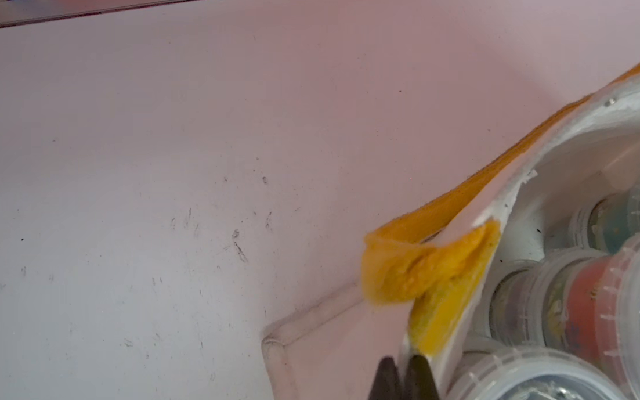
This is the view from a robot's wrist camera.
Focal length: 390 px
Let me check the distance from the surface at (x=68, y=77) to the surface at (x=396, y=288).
35.2 cm
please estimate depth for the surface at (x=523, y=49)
34.0 cm
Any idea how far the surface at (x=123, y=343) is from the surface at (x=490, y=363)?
26.4 cm
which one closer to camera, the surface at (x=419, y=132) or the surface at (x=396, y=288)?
The surface at (x=396, y=288)
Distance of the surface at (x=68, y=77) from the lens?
34.9 cm
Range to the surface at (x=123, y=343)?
30.2 cm
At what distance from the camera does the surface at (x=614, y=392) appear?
10.7 cm
